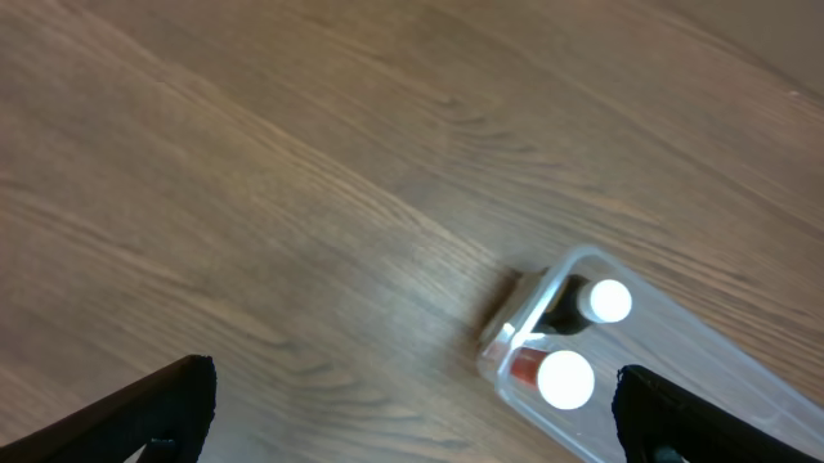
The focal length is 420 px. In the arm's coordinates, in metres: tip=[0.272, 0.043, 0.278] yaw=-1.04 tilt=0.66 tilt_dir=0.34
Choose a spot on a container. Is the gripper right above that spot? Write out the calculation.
Container: pixel (662, 340)
Where the gripper would land: (362, 330)
Gap right in the image ≈ 0.296 m
Gap up in the image ≈ -0.008 m
Image right, in the arm's axes = (cos(yaw), sin(yaw)) = (cos(-1.04), sin(-1.04)) = (0.506, -0.862)
Image up, in the arm's axes = (-sin(yaw), cos(yaw)) = (0.862, 0.506)
Move = gap right * image right + gap up * image up = 0.296 * (0.506, -0.862) + (-0.008) * (0.862, 0.506) = (0.143, -0.259) m
Target = tip + move = (0.272, 0.043) + (0.143, -0.259) = (0.415, -0.216) m
Length of the move = sqrt(0.143^2 + (-0.259)^2) = 0.296 m
Lined up (within 0.02 m)? 0.296 >= 0.02, so no
